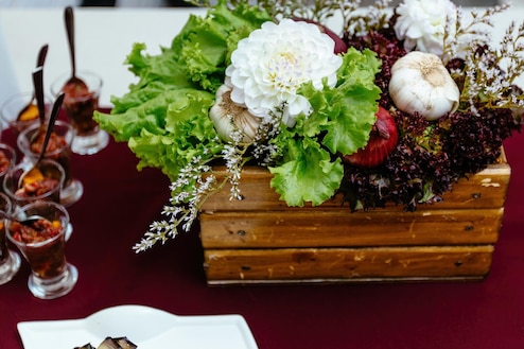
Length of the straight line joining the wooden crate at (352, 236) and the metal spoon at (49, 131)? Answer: ~26.7 cm
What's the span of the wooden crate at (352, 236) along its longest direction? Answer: I'd guess 24.0 cm.
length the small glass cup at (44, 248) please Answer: I make the small glass cup at (44, 248) about 7.8 cm.
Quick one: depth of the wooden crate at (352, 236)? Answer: It's roughly 95.5 cm from the lens.
